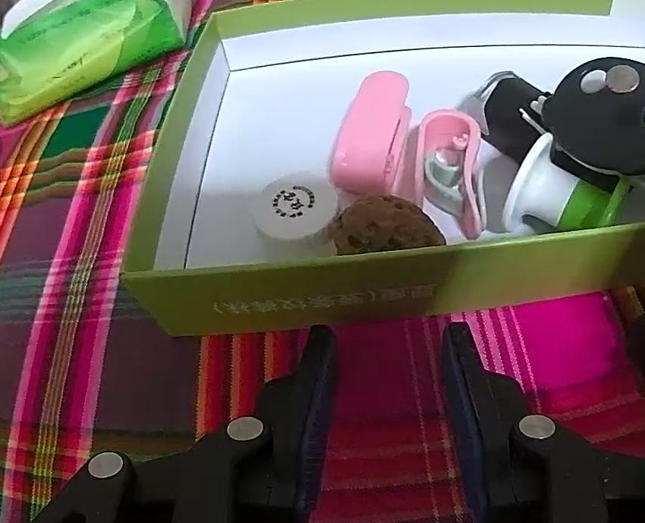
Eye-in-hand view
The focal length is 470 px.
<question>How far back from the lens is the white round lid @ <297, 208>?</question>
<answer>13.8 centimeters</answer>
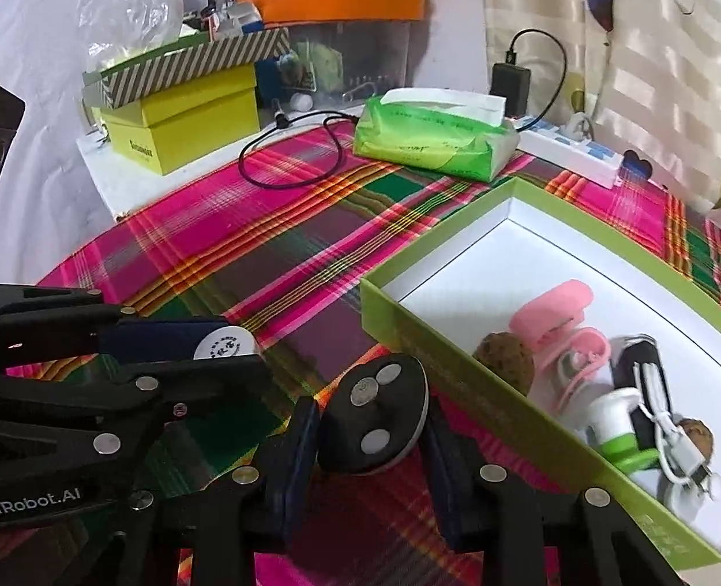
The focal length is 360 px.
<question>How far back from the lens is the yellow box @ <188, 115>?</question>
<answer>32.4 centimeters</answer>
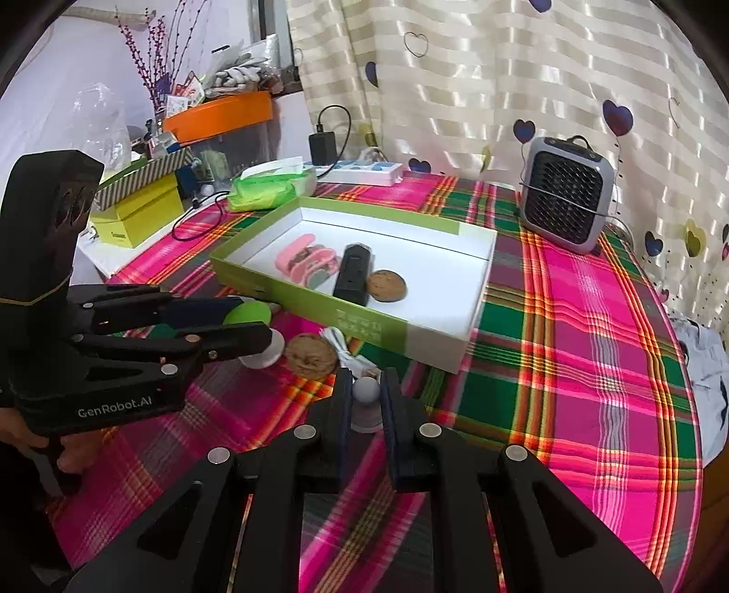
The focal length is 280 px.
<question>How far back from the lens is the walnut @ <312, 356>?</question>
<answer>16.7 centimeters</answer>
